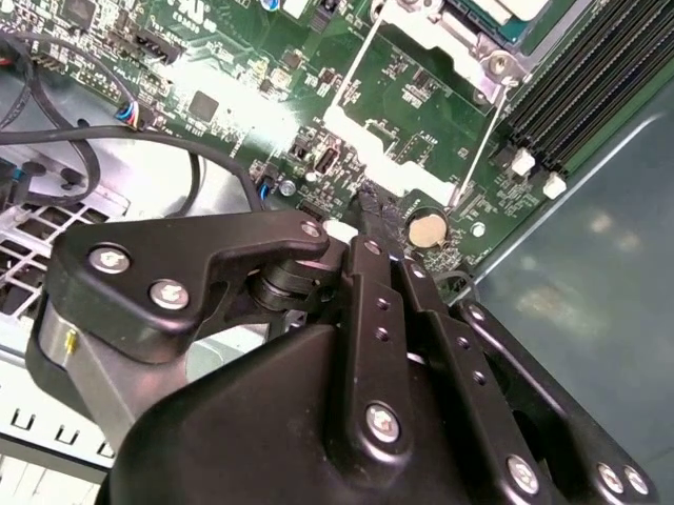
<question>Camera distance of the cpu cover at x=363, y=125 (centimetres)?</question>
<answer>Approximately 19.1 cm</answer>
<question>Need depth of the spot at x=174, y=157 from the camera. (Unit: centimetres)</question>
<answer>Approximately 21.4 cm</answer>
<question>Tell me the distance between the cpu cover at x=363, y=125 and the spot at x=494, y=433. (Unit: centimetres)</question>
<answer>Approximately 15.0 cm</answer>
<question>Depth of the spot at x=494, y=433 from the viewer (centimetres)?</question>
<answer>Approximately 7.1 cm</answer>
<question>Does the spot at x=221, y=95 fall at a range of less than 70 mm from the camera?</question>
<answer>No</answer>
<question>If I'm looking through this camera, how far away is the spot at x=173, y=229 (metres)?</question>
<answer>Approximately 0.086 m</answer>
